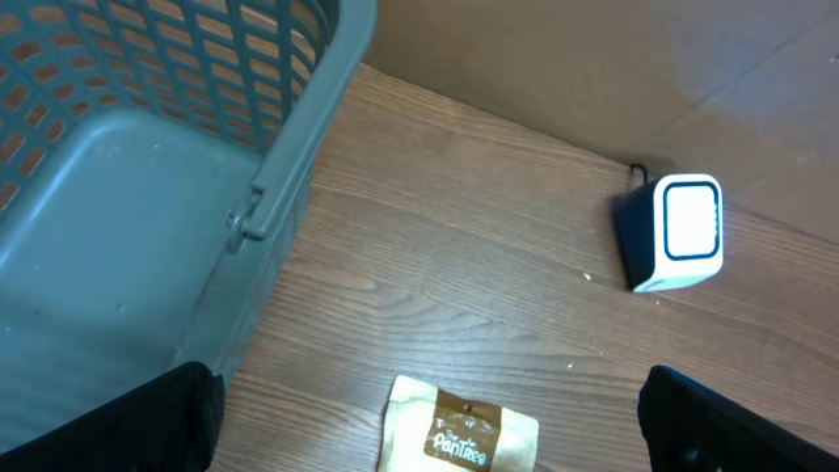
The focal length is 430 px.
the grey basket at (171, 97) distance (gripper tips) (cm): 41.4
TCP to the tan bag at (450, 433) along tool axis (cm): 21.6
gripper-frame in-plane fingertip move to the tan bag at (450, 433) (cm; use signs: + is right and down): [2.8, 28.1]
